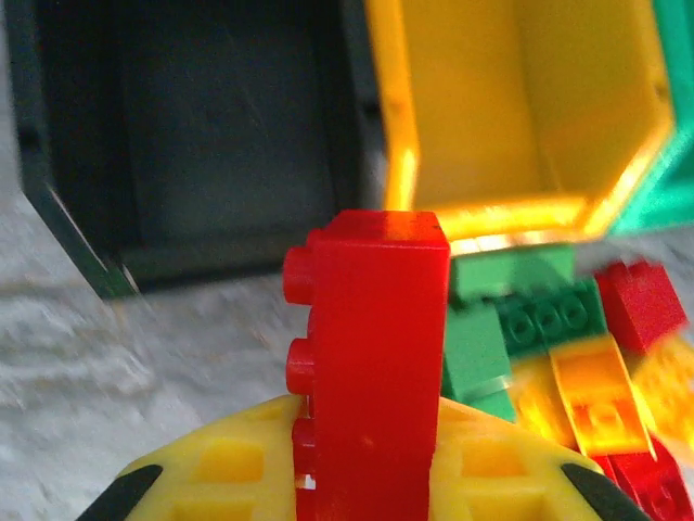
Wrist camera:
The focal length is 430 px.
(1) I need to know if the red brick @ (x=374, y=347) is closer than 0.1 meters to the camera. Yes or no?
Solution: Yes
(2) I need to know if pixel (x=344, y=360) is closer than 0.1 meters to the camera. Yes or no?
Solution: Yes
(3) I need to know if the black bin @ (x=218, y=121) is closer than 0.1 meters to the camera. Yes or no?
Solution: No
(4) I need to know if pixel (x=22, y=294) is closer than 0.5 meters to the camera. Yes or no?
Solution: Yes
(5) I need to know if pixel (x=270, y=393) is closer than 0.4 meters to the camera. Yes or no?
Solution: Yes
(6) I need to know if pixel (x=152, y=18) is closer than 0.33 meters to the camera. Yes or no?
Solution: Yes
